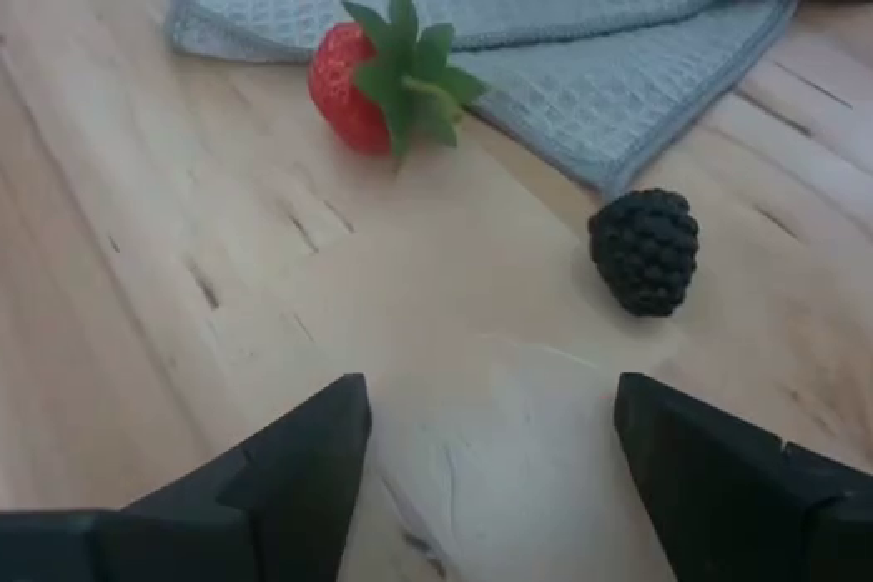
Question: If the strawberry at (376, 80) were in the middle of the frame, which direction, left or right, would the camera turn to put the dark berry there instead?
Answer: Right

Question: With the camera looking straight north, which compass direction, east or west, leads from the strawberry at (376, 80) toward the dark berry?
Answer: East

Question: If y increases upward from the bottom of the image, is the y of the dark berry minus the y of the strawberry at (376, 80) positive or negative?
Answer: Negative

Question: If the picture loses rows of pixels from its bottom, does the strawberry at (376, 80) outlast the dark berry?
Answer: Yes

